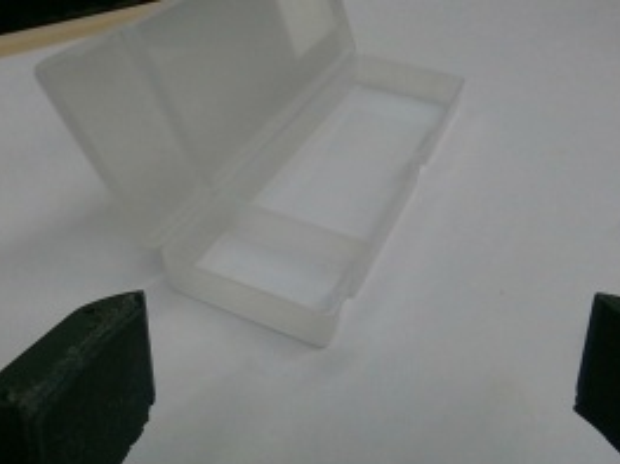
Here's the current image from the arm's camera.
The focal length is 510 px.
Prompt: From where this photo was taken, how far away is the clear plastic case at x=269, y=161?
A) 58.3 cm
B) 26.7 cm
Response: B)

